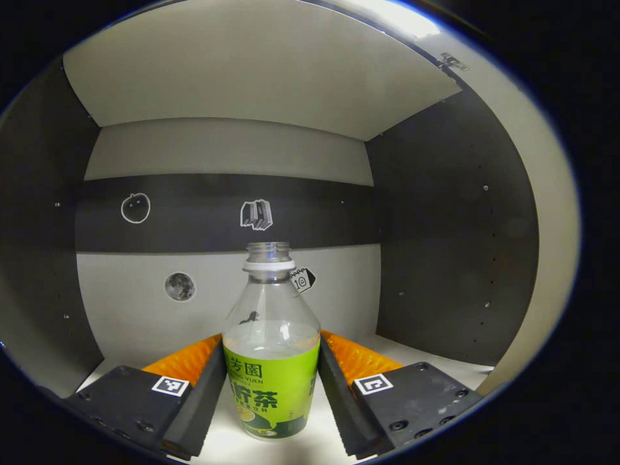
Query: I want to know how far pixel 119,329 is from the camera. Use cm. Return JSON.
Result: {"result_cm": 16}
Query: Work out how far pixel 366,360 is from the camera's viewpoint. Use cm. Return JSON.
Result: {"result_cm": 9}
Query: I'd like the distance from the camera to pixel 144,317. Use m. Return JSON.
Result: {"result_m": 0.18}
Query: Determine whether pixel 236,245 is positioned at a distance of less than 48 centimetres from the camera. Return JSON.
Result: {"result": true}
